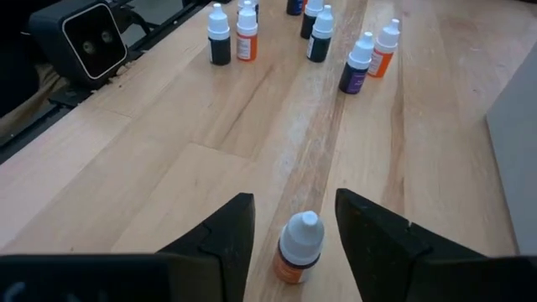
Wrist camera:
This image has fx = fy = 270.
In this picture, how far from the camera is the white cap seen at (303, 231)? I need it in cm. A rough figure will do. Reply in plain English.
10 centimetres from the camera.
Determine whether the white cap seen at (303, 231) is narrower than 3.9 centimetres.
Yep.
